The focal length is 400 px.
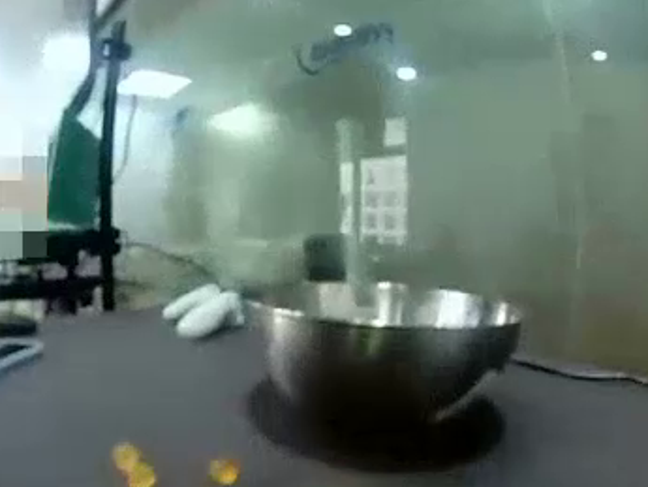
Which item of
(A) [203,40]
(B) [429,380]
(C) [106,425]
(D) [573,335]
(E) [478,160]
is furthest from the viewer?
(A) [203,40]

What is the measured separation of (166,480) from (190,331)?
0.320 meters

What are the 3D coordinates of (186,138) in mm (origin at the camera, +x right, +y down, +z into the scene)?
(-400, -336, 1133)

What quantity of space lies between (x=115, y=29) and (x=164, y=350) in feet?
2.872

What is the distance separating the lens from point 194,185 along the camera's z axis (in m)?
1.114

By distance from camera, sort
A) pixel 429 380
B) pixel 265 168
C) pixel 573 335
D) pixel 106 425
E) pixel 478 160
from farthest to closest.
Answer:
pixel 265 168 → pixel 478 160 → pixel 573 335 → pixel 106 425 → pixel 429 380

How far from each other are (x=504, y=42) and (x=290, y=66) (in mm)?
472

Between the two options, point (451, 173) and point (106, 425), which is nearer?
point (106, 425)

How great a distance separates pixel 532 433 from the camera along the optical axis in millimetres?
252

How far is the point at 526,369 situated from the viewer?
1.354 ft

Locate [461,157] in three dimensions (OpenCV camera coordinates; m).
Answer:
(0.215, -0.141, 0.585)

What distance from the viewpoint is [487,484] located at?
186 mm

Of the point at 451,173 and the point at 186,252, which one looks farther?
the point at 186,252

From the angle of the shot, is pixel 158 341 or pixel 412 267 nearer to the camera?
pixel 158 341

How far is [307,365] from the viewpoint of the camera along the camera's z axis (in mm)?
206

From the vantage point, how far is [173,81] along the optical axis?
3.917 ft

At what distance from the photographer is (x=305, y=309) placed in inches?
13.22

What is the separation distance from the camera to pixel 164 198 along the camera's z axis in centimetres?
125.7

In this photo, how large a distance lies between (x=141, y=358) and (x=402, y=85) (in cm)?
58.7

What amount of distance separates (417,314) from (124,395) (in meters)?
0.265

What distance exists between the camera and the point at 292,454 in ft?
0.715

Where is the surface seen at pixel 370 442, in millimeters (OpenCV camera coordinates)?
(35, 129, 238)

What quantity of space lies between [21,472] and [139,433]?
89mm
